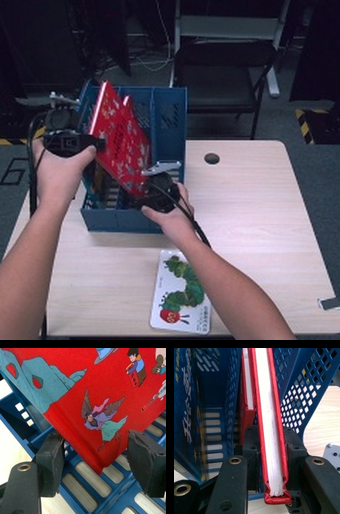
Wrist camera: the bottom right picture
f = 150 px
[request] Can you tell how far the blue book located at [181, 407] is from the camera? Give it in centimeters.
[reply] 13.2 cm
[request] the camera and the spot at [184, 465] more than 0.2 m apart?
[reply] No
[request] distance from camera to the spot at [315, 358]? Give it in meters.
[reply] 0.299 m
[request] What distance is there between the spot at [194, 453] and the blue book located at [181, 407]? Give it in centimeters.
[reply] 6.5 cm
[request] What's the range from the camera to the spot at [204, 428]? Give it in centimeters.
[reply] 31.9 cm
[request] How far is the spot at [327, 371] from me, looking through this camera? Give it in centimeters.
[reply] 26.9 cm
